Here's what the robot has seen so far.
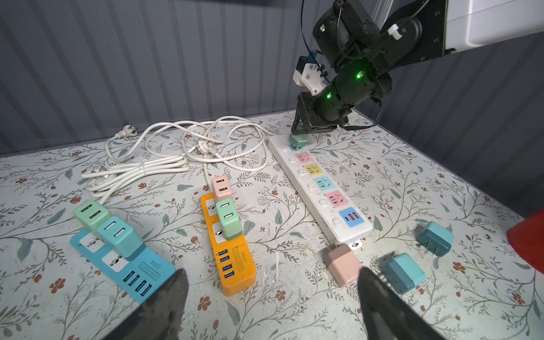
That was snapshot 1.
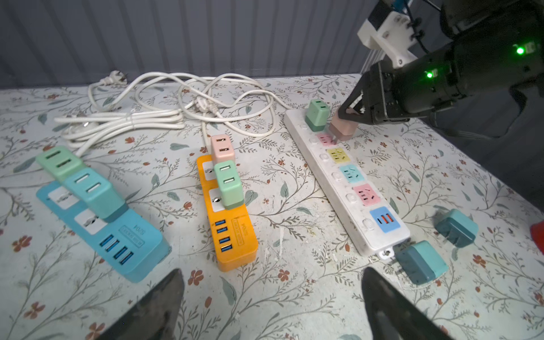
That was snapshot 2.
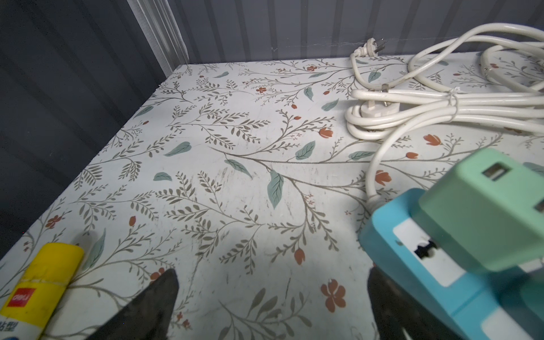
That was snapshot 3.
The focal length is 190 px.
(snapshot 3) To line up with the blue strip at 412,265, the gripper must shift right.
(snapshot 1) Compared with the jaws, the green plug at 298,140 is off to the right.
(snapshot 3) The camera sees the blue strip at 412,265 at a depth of 106 millimeters.
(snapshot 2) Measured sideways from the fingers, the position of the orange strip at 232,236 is 45 millimeters to the left.
